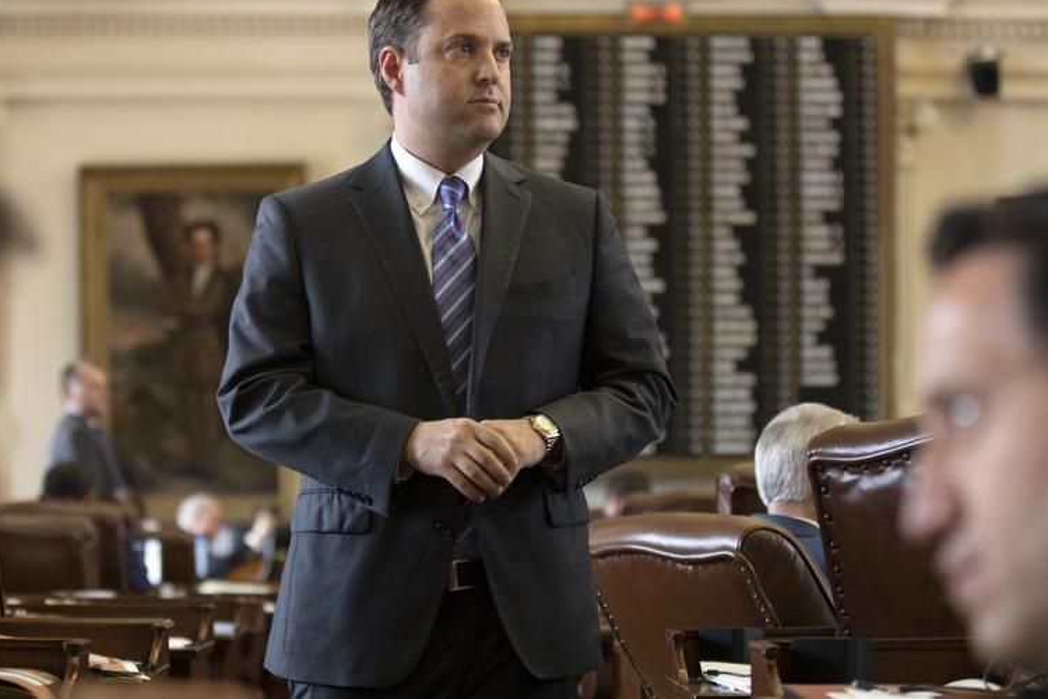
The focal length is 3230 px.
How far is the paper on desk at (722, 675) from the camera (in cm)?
591.9
